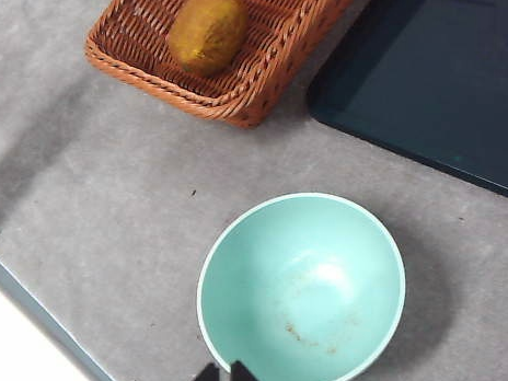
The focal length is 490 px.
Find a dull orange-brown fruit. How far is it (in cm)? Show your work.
Pixel: (209, 26)
Opposite edges: (168, 37), (244, 37)
Size in the image = 244 - 168 = 76 px
Actual size ≈ 6.3 cm
Depth = focal length * actual size / size in the image = 490 * 6.3 / 76 = 40.6 cm
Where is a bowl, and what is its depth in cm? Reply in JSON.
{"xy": [302, 288], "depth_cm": 33.6}
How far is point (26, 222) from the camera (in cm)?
46.6
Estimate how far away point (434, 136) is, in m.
0.334
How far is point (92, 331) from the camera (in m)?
0.390
